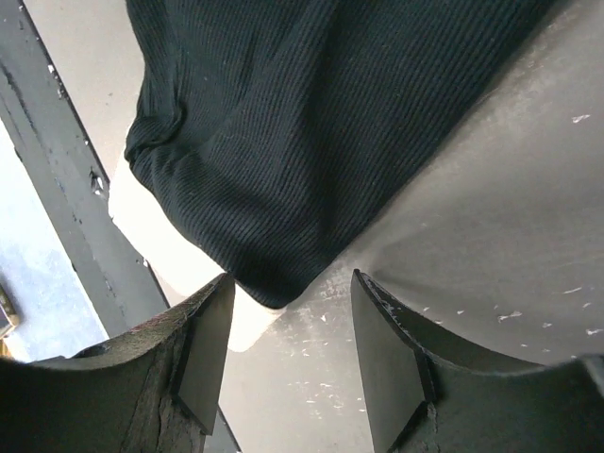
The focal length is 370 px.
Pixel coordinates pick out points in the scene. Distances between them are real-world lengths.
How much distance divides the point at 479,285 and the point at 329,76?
87 mm

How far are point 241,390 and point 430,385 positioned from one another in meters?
0.207

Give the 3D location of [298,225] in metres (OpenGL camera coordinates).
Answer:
(-0.001, 0.002, -0.138)

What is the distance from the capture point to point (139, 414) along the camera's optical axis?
0.060m

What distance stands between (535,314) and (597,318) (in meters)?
0.016

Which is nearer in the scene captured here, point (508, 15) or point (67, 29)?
point (508, 15)

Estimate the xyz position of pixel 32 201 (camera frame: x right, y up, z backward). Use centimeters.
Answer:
(-25.1, 2.6, -34.0)

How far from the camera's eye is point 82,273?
1.060 feet

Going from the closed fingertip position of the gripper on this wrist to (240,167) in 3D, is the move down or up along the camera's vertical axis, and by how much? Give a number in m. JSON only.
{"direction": "up", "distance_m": 0.044}

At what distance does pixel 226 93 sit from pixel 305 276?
83mm

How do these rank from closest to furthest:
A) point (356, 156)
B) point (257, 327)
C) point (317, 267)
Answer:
1. point (356, 156)
2. point (317, 267)
3. point (257, 327)

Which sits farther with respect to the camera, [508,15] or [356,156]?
[356,156]

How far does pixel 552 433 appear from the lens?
3.9 centimetres

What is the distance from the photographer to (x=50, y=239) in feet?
1.131

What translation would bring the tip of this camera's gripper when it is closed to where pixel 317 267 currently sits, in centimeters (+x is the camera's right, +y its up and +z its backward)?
(1.0, 0.4, -0.5)

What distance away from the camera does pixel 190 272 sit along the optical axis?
0.187 meters

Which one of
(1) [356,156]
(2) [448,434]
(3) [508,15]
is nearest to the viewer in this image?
(2) [448,434]

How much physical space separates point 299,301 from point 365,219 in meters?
0.068

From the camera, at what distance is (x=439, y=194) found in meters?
0.126

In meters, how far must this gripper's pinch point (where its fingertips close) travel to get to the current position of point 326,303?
0.032

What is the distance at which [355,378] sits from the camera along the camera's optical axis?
17.8cm

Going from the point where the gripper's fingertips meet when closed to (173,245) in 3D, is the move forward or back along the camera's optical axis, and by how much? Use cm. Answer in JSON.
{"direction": "forward", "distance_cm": 3.5}

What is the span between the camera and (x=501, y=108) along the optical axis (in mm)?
107

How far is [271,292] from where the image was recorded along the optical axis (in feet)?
0.518

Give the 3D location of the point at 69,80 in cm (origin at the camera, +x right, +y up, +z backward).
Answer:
(-15.6, 10.0, -24.6)

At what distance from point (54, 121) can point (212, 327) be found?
9.89 inches
